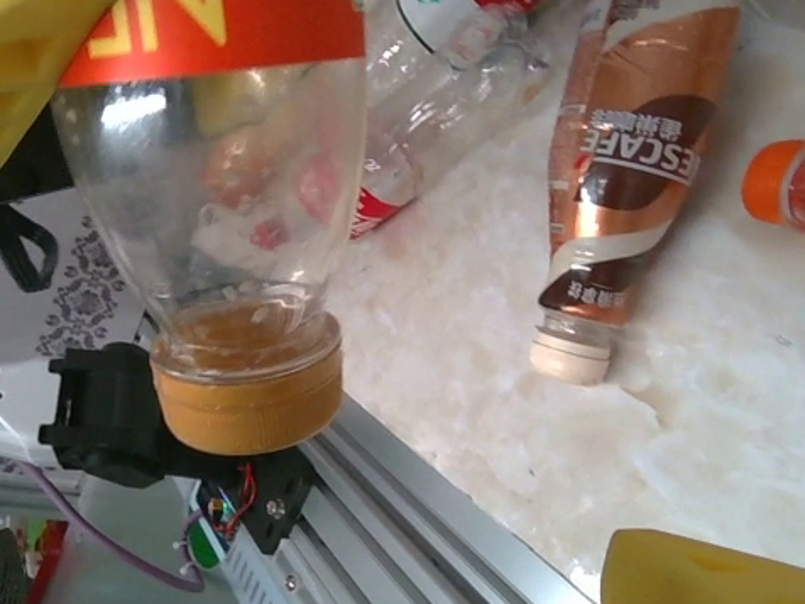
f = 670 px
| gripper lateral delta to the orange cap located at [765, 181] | 15.9 centimeters to the right |
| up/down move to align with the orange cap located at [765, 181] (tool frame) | 1.3 centimeters up |
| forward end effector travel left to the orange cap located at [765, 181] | 15.7 centimeters |
